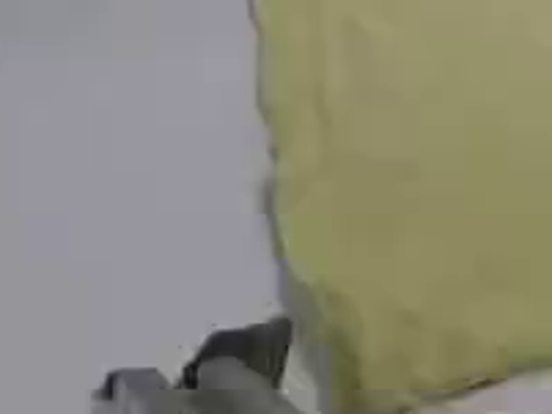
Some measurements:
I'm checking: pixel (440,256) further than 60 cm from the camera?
no
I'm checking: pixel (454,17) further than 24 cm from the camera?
yes
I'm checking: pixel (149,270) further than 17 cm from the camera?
yes
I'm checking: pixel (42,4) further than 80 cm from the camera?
no
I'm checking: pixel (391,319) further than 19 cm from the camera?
yes
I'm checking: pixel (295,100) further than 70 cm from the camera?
no
